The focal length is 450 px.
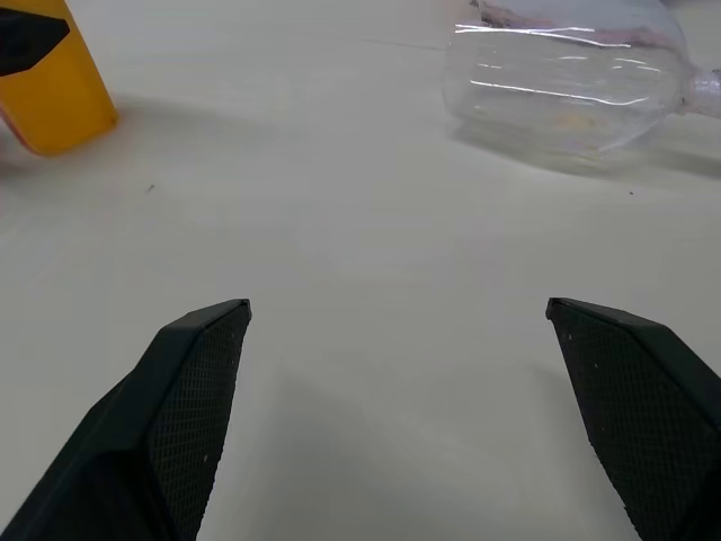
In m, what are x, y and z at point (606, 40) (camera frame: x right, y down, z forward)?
(0.100, -0.094, 0.178)

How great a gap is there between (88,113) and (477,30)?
220 mm

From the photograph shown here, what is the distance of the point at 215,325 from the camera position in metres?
0.082

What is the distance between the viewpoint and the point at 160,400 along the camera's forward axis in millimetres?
61

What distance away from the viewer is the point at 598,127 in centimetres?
18.9

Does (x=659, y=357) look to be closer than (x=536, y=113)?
Yes

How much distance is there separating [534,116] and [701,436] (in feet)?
0.558

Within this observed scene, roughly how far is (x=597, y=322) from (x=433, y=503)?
5.5 cm

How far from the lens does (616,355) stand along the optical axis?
0.257 feet

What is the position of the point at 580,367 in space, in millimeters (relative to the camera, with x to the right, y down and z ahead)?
(45, 19, 90)

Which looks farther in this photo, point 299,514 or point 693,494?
point 299,514

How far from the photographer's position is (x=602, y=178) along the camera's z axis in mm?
200

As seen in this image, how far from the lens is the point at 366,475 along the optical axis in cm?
10.6

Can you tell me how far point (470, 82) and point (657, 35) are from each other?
0.074 m

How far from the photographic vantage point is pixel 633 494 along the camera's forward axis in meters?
0.072

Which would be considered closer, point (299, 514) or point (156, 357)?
point (156, 357)

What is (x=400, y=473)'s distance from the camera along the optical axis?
0.108 meters
